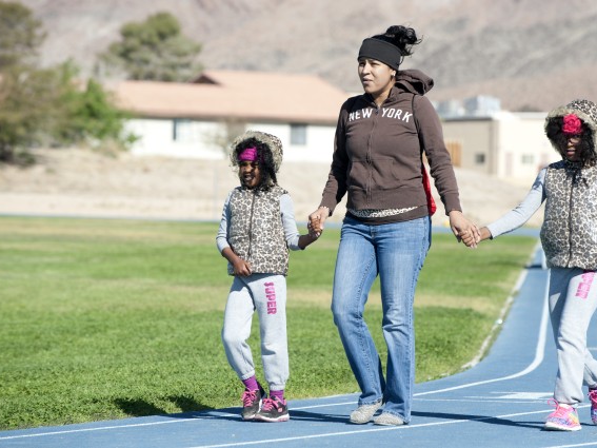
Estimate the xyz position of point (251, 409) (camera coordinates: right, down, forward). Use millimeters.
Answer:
(-304, 1187, 8964)

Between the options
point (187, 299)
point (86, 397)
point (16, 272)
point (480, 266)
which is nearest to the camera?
point (86, 397)

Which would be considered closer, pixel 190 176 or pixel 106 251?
pixel 106 251

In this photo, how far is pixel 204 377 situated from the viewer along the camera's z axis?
38.9ft

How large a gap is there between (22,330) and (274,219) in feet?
26.2

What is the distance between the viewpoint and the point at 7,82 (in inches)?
2821

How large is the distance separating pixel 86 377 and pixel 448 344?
15.3 ft

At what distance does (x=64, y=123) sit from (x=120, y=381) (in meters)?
63.2

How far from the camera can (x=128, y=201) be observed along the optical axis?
6583cm

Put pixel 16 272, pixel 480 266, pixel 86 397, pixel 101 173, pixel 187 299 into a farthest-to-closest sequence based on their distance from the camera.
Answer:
pixel 101 173, pixel 480 266, pixel 16 272, pixel 187 299, pixel 86 397

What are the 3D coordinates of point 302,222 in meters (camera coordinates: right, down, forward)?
(0.17, -0.04, 55.88)

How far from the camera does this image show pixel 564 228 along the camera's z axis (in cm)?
852

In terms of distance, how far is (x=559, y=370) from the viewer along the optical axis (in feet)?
27.7

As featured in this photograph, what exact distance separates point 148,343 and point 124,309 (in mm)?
4472

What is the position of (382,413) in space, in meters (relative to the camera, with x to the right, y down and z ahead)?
(0.52, 1.17, 8.62)

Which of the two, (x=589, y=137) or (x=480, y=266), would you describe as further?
(x=480, y=266)

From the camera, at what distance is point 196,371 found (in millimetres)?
12337

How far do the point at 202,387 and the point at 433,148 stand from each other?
364cm

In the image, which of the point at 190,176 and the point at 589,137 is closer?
the point at 589,137

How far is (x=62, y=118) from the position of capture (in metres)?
72.7

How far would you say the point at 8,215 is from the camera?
2293 inches

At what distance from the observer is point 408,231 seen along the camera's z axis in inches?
333

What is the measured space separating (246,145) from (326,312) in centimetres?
1020
